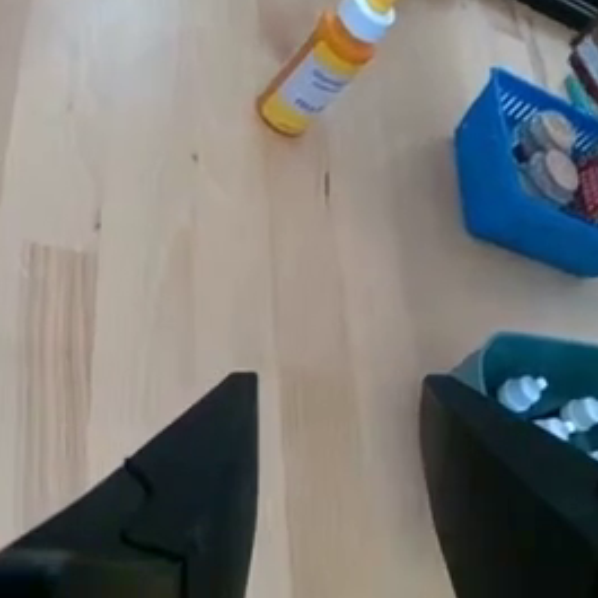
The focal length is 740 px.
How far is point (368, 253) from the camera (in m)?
0.437
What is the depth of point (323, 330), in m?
0.393
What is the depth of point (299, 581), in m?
0.324
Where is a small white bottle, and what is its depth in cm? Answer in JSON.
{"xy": [520, 391], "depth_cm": 39.2}
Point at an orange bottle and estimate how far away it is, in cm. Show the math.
Location: (335, 53)
Edge pixels: (316, 26), (361, 66)
Span in pixels = √((361 - 316)² + (66 - 26)²) = 60 px
Actual span ≈ 3.2 cm
Depth = focal length · actual span / span in pixels = 740 · 3.2 / 60 = 39.5 cm
